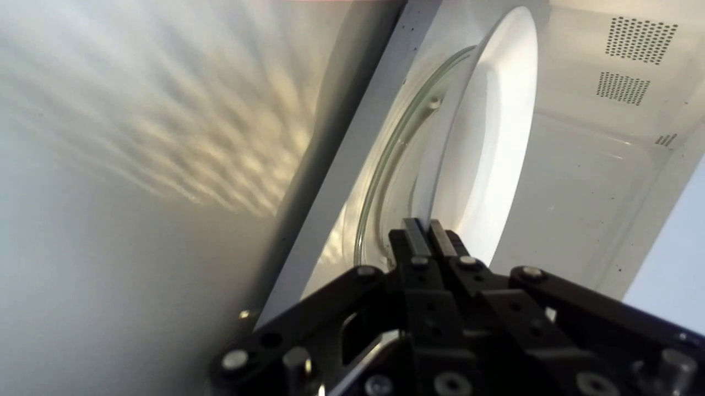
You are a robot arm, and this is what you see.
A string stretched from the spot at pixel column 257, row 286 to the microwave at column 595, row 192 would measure fifteen inches.
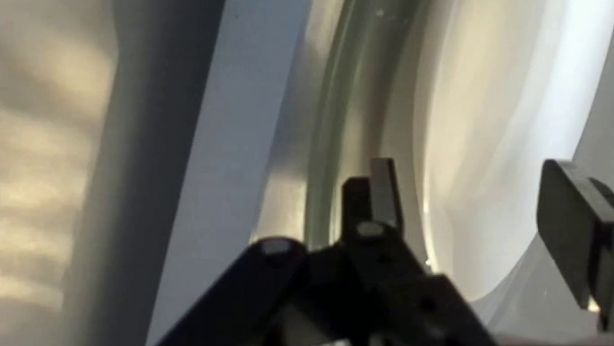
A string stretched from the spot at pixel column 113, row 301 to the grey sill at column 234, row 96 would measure three inches.
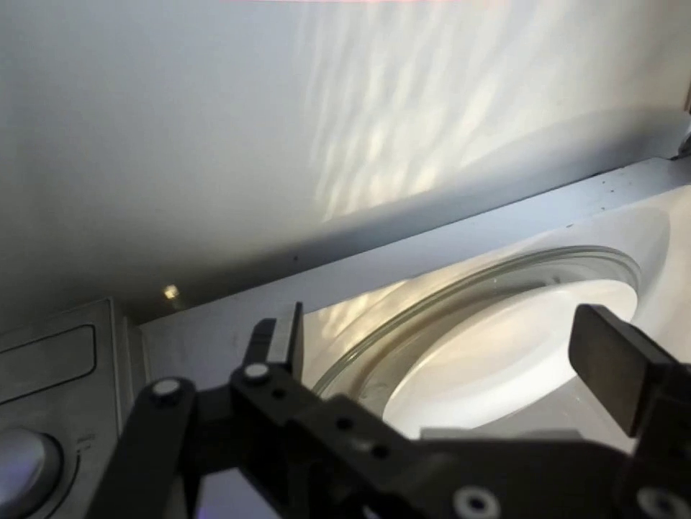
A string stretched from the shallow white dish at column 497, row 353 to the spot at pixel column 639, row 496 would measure twelve inches.
